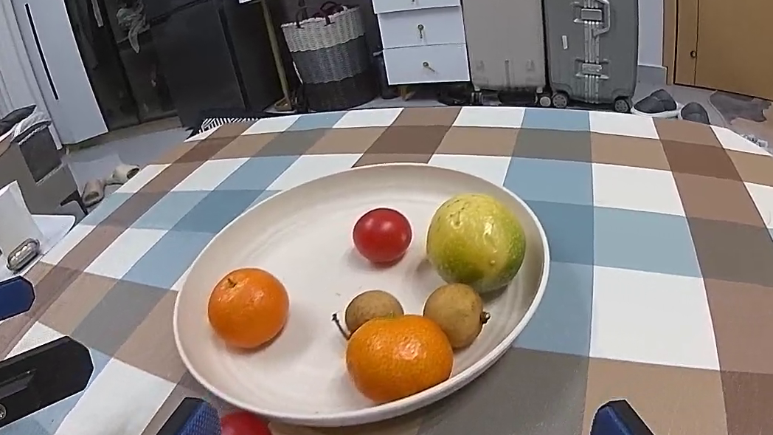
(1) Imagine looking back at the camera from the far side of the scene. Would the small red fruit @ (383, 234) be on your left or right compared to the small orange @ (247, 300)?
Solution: left
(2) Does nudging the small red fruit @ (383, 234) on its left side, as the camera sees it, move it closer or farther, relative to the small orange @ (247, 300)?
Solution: farther
